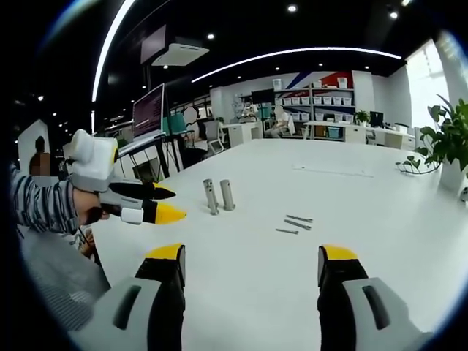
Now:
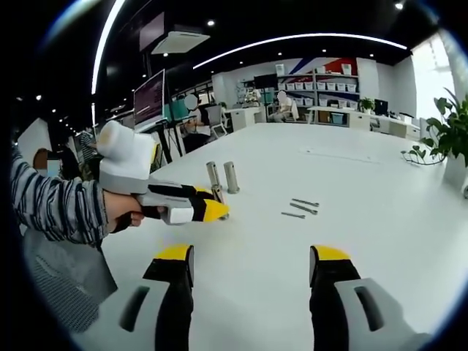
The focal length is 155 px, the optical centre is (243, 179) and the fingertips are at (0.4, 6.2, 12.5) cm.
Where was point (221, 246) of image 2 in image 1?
[217, 260]
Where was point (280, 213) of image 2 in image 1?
[274, 230]
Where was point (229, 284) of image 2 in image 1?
[224, 295]
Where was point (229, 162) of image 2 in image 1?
[225, 180]
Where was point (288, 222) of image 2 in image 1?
[282, 238]
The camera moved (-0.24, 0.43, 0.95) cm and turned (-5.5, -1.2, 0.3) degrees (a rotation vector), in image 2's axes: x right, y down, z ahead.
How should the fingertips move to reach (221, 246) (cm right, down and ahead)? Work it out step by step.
In image 1: (217, 260)
Lens distortion: too large to triangulate
Depth by eye ≈ 20.2 cm
Right of the camera ≈ -3.0 cm
Down from the camera ≈ 9.5 cm
From the fingertips = (right, down, depth) − fingertips = (-3.0, 9.5, 20.2) − (0.4, 6.2, 12.5) = (-3.4, 3.3, 7.7) cm
Would the fingertips close on that exact spot? no
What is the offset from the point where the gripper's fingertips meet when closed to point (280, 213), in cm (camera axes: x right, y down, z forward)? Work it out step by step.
In image 1: (274, 230)
Lens distortion: small
Corrected for the turn = (274, 230) rotated by (5.5, 1.2, -0.3) degrees = (277, 214)
Shift in x = 277 − 280 = -3 px, too small to triangulate
Depth by eye ≈ 24.9 cm
Right of the camera ≈ 6.2 cm
Down from the camera ≈ 5.7 cm
From the fingertips = (right, down, depth) − fingertips = (6.2, 5.7, 24.9) − (0.4, 6.2, 12.5) = (5.8, -0.5, 12.4) cm
Would the fingertips close on that exact spot? no
